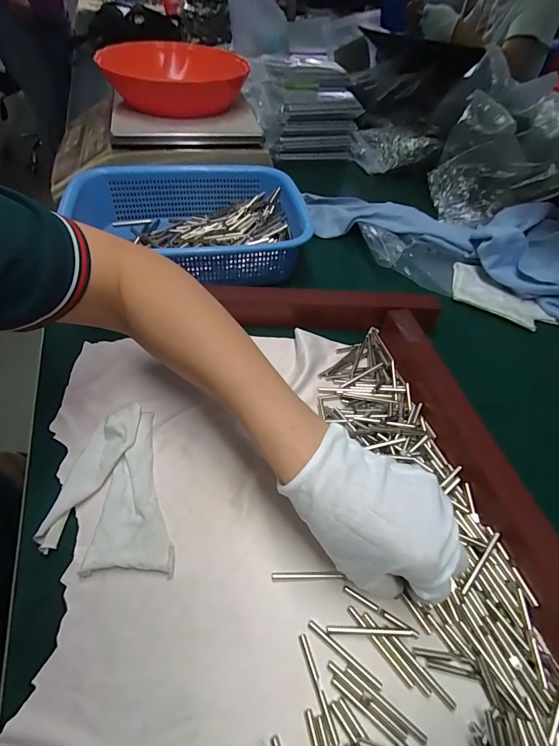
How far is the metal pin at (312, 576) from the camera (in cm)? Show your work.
Edge pixels: (270, 577), (344, 575)
Actual size ≈ 5.3 cm
Apparent size = √((344 - 270)² + (577 - 575)²) = 74 px
Focal length ≈ 360 px
Distance = focal length · actual size / apparent size = 360 · 5.3 / 74 = 25.8 cm
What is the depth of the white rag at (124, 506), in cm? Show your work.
Edge pixels: (134, 403), (135, 570)
Actual size ≈ 12.9 cm
Apparent size = √((135 - 134)² + (570 - 403)²) = 167 px
Distance = focal length · actual size / apparent size = 360 · 12.9 / 167 = 27.8 cm
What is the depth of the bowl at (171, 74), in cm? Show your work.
Edge pixels: (94, 62), (250, 68)
Actual size ≈ 24.0 cm
Apparent size = √((250 - 94)² + (68 - 62)²) = 156 px
Distance = focal length · actual size / apparent size = 360 · 24.0 / 156 = 55.4 cm
